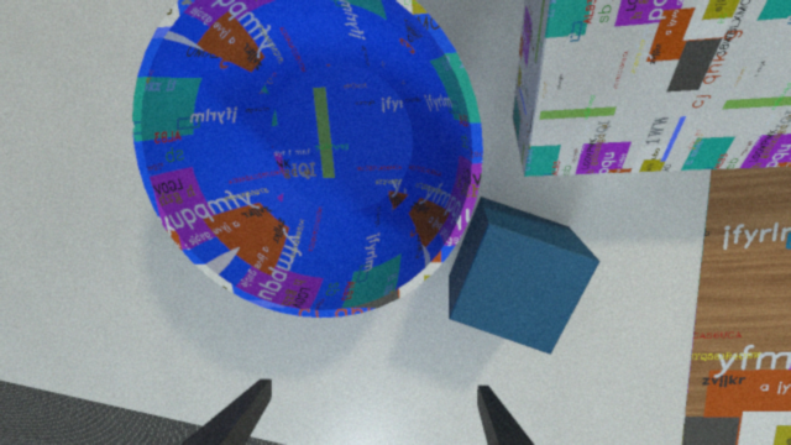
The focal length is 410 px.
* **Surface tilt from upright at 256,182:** 34 degrees
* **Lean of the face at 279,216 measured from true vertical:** 33 degrees
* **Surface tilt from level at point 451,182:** 70 degrees
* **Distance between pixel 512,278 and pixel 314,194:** 9.5 centimetres
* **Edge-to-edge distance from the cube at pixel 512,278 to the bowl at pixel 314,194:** 1.2 centimetres
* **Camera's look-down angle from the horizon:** 71 degrees
